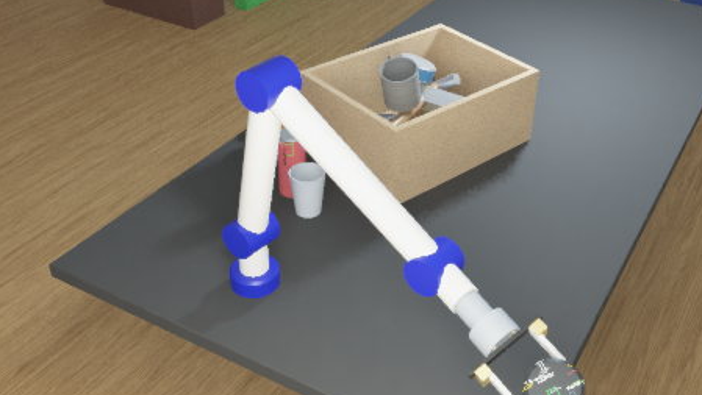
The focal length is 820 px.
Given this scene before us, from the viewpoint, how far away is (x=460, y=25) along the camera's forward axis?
7.480 feet

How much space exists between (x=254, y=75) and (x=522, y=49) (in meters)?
1.229

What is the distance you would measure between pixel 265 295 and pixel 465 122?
20.71 inches

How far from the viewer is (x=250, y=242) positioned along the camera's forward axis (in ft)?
4.299

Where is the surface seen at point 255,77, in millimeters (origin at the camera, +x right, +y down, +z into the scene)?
(-126, -161, 1106)

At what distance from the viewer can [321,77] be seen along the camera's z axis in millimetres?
1701

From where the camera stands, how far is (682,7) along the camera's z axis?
2.412 metres

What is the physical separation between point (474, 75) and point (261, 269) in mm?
737

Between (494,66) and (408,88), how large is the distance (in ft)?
0.803

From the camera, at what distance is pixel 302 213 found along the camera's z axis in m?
1.552

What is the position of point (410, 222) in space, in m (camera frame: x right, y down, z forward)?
(0.085, 0.035, 1.165)

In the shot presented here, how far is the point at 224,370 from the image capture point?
7.296 feet

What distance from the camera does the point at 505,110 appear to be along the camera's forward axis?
167.2 centimetres

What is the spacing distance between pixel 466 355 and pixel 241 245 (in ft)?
1.280

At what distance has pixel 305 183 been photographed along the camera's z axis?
1499mm

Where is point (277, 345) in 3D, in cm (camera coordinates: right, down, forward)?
(-11.1, 22.6, 129.5)

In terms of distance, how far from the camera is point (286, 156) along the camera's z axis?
5.081 ft
